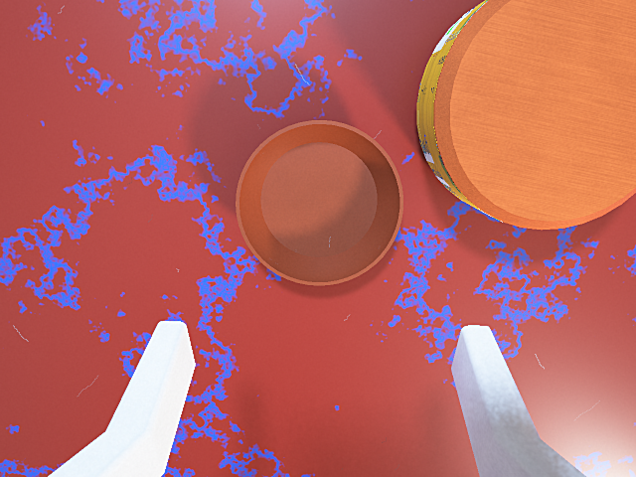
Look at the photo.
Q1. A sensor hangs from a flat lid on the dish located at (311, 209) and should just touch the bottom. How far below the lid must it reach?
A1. Around 1.1 cm

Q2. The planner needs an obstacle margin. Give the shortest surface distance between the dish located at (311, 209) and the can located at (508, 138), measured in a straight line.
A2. Around 1.3 cm

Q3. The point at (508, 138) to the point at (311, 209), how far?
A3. Around 7.8 cm

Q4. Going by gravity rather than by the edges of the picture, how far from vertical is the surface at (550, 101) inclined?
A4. Around 90 degrees

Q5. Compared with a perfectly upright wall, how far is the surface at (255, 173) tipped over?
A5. Around 33 degrees

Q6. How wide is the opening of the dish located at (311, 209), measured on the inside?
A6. Around 6.2 cm

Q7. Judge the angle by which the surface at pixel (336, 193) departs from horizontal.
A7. Around 0 degrees

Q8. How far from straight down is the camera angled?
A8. Around 15 degrees

